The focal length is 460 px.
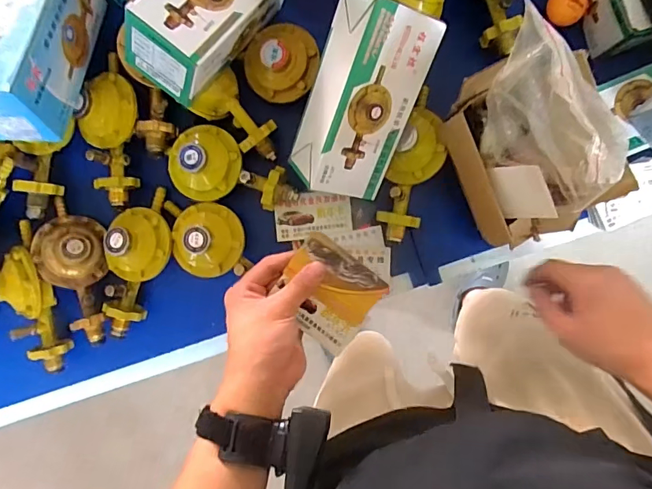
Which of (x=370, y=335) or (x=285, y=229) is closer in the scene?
(x=285, y=229)

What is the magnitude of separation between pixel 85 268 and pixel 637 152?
605 mm

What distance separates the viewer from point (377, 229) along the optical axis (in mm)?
529

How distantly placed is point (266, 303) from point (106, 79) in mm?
319

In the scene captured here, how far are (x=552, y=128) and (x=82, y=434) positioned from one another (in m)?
1.559

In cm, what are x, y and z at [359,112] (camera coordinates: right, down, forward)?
(3.1, -12.2, 42.6)

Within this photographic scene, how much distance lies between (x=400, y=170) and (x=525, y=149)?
125mm

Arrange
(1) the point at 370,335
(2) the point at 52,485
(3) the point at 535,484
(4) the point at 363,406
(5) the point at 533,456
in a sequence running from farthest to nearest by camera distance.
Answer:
(2) the point at 52,485, (1) the point at 370,335, (4) the point at 363,406, (5) the point at 533,456, (3) the point at 535,484

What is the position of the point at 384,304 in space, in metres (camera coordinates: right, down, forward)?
(0.156, 0.161, 1.234)

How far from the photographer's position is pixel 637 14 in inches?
17.70

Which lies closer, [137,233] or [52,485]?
[137,233]

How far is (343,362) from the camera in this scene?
78.8cm

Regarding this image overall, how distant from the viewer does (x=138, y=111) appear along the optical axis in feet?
1.714

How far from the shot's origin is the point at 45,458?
1.417 metres

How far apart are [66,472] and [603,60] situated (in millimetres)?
1709

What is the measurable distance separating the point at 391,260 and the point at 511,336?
206 mm

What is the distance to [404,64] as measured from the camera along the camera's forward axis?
418 mm

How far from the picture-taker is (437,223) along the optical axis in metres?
0.523

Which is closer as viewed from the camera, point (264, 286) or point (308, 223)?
point (264, 286)

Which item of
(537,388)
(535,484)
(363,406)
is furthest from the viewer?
(363,406)

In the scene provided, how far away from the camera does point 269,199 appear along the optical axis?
0.505m

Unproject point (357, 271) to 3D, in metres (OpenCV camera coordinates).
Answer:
(0.028, 0.024, 0.413)

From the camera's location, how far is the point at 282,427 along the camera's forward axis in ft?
1.244
